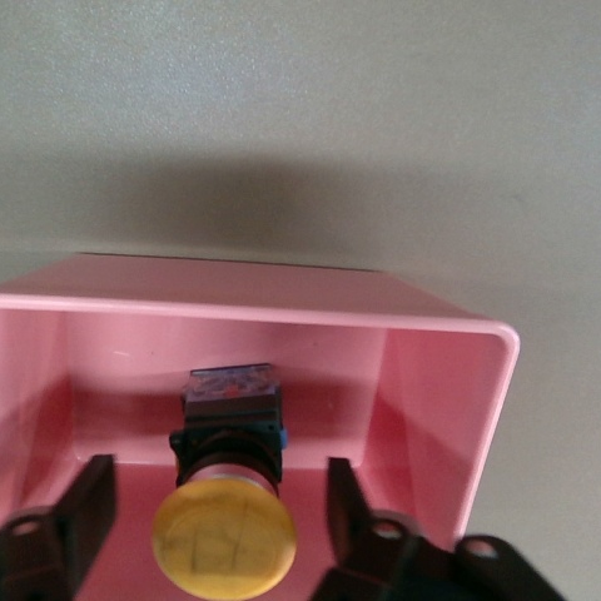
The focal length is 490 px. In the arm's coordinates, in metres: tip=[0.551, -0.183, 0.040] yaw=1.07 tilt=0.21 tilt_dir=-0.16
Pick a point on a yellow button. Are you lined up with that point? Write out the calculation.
Yellow button: pixel (223, 540)
Going straight down, the gripper lands at: (224, 478)
Error right in the image ≈ -0.001 m
Error up in the image ≈ 0.011 m (as if seen from straight overhead; perspective puts the point's pixel below the landing spot)
Image right, in the arm's axes = (cos(yaw), sin(yaw)) = (cos(1.07), sin(1.07)) = (0.480, 0.877)
Image up, in the arm's axes = (-sin(yaw), cos(yaw)) = (-0.877, 0.480)
Move = error right · image right + error up · image up = -0.001 · (0.480, 0.877) + 0.011 · (-0.877, 0.480) = (-0.010, 0.004) m
Goal = tip + move = (0.551, -0.183) + (-0.010, 0.004) = (0.541, -0.179) m
Length of the move = √((-0.010)² + 0.004²) = 0.011 m
Lined up (within 0.02 m)? 0.011 < 0.02, so yes
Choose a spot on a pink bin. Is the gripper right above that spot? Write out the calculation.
Pink bin: pixel (3, 374)
Going straight down, the gripper lands at: (224, 478)
Error right in the image ≈ -0.063 m
Error up in the image ≈ 0.046 m
Image right, in the arm's axes = (cos(yaw), sin(yaw)) = (cos(1.07), sin(1.07)) = (0.480, 0.877)
Image up, in the arm's axes = (-sin(yaw), cos(yaw)) = (-0.877, 0.480)
Move = error right · image right + error up · image up = -0.063 · (0.480, 0.877) + 0.046 · (-0.877, 0.480) = (-0.071, -0.033) m
Goal = tip + move = (0.551, -0.183) + (-0.071, -0.033) = (0.480, -0.216) m
Length of the move = √((-0.071)² + (-0.033)²) = 0.078 m
Lined up (within 0.02 m)? 0.078 ≥ 0.02, so no
